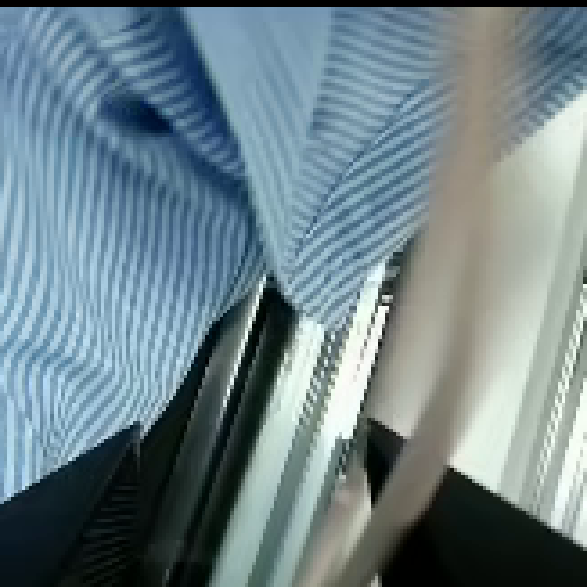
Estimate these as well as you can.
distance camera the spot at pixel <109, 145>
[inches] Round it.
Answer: Maybe 9in.
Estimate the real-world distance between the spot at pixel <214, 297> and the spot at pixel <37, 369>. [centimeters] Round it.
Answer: They're about 5cm apart.
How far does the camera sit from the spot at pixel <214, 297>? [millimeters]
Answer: Depth: 248mm.
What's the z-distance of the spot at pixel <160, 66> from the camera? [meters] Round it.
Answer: I'd say 0.22m.
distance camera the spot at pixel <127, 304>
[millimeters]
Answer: Close to 241mm.
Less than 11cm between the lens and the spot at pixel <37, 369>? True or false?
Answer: False.
